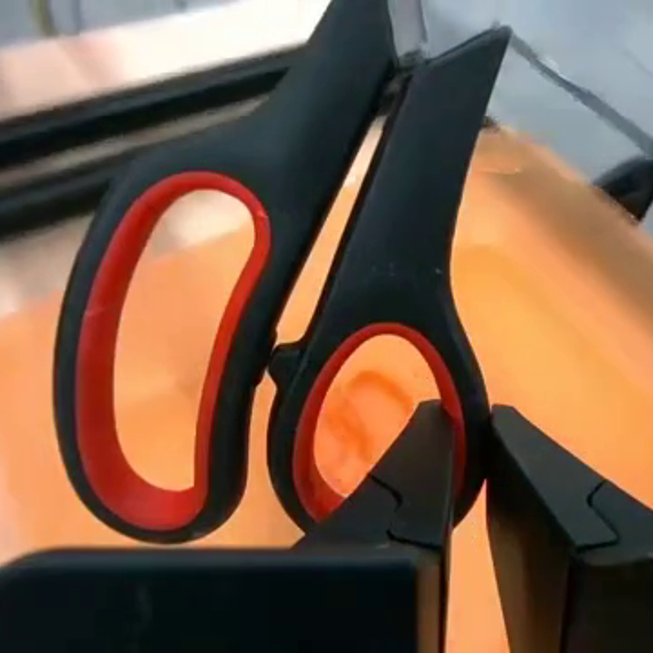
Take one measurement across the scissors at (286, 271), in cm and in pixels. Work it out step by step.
Physical size ≈ 5.6 cm
Endpoints: (77, 260), (449, 280)
Size in the image = sqrt((449 - 77)^2 + (280 - 260)^2) = 373 px
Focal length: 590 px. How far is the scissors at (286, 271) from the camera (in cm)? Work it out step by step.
Depth = focal length * physical size / size in the image = 590 * 5.6 / 373 = 8.9 cm
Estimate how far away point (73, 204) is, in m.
0.304
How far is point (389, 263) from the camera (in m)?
0.090
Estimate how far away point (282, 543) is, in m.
0.226
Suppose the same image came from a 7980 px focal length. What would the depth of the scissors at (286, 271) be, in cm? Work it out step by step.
Depth = focal length * physical size / size in the image = 7980 * 5.6 / 373 = 119.8 cm
